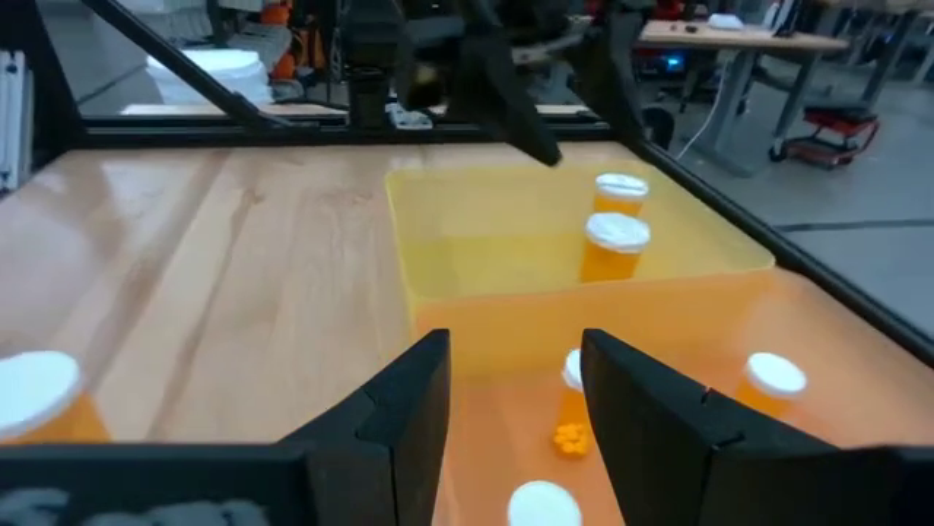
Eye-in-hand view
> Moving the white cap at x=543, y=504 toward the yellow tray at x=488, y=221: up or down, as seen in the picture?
Up
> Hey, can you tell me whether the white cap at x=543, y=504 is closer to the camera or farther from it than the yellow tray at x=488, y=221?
Closer
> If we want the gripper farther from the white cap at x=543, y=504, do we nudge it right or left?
Left
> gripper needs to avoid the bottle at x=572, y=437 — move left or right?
Left
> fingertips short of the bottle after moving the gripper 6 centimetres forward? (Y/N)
Y
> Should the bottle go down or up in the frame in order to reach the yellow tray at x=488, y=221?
Up
